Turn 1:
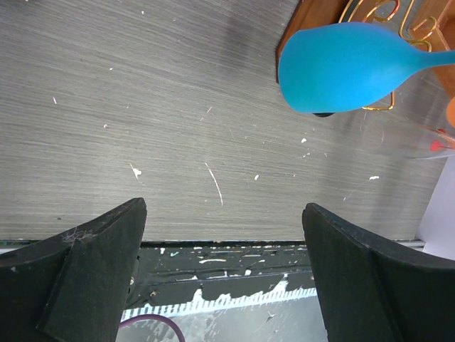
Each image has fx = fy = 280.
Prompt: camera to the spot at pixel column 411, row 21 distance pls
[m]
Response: Somewhere near 0.514 m.

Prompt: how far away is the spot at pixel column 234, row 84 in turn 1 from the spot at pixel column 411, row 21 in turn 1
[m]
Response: I get 0.390 m.

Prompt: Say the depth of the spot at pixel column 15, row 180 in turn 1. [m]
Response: It's 0.304 m away.

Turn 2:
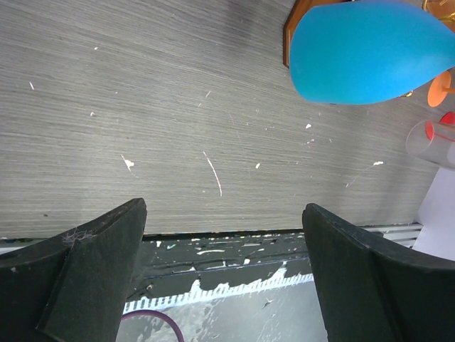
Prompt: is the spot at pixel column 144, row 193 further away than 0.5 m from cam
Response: no

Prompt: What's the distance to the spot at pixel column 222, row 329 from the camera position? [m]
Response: The spot at pixel column 222, row 329 sits about 0.537 m away.

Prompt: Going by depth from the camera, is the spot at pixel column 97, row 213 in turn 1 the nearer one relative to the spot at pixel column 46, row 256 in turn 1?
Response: no

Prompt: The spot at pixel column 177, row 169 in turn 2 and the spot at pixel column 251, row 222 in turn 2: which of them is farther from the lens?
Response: That's the spot at pixel column 251, row 222 in turn 2.

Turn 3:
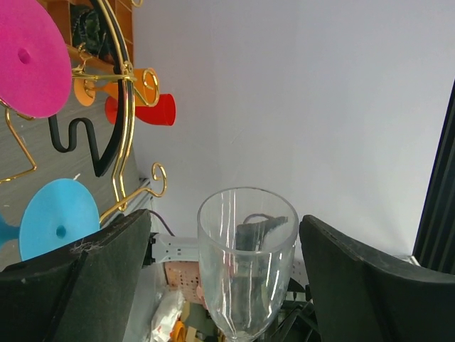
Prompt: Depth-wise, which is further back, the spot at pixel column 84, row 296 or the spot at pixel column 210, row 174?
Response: Looks like the spot at pixel column 210, row 174.

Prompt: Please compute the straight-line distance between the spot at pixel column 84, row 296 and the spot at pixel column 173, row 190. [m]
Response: 0.919 m or so.

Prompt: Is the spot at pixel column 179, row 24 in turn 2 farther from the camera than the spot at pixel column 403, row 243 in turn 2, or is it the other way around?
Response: The spot at pixel column 403, row 243 in turn 2 is more distant.

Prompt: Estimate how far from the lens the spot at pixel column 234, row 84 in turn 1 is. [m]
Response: Roughly 0.389 m from the viewpoint.

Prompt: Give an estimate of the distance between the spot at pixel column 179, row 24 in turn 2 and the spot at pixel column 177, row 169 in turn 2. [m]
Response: Just about 0.170 m.

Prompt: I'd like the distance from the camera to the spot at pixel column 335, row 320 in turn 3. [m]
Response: It's roughly 0.075 m from the lens.

